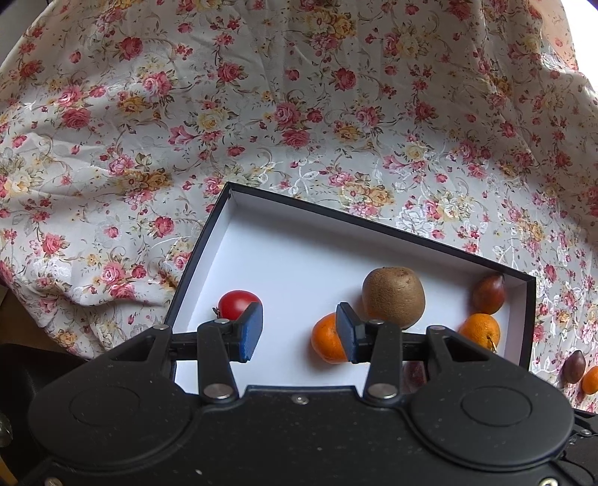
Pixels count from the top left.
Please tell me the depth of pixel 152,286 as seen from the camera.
approx. 0.23 meters
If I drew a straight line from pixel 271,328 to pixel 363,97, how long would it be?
approx. 0.26 meters
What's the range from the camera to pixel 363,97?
approx. 0.28 meters
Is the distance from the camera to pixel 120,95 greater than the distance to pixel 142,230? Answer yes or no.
no
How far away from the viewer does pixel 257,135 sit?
approx. 0.28 meters
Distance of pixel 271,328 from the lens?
approx. 0.23 meters
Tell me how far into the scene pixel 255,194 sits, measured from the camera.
approx. 0.24 meters
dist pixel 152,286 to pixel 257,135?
approx. 0.19 meters
